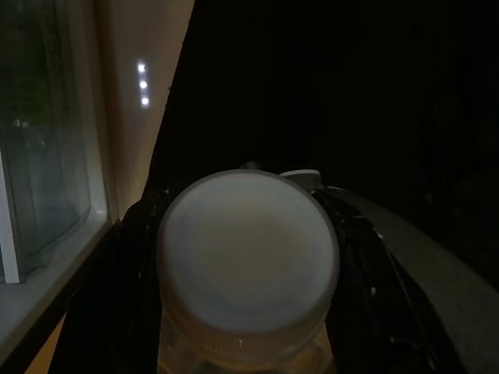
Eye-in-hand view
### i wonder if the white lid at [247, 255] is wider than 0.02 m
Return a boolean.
true

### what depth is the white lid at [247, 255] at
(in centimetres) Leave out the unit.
8.2

